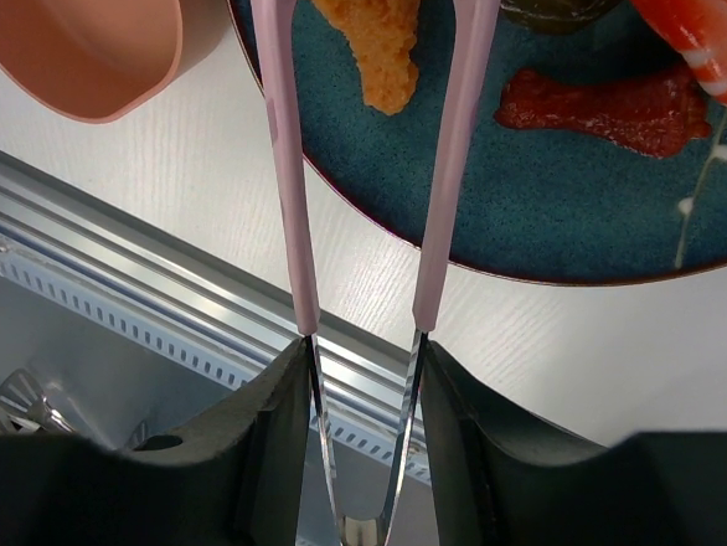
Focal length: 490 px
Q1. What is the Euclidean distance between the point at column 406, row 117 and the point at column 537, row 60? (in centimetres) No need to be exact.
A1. 5 cm

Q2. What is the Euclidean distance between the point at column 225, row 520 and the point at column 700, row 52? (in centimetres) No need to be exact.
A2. 15 cm

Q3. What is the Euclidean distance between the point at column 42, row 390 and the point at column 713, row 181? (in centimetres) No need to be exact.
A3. 68 cm

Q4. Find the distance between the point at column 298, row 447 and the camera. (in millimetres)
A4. 117 mm

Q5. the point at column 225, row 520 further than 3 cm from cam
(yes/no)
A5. yes

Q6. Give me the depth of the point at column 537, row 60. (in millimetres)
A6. 161 mm

